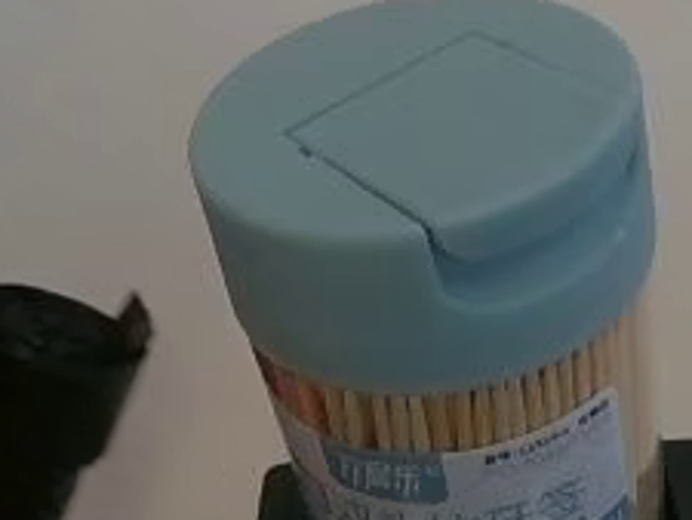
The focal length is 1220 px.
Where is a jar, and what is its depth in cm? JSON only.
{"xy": [419, 167], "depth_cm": 10.7}
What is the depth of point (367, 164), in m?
0.108
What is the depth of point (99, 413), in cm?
31.5
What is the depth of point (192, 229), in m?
0.429
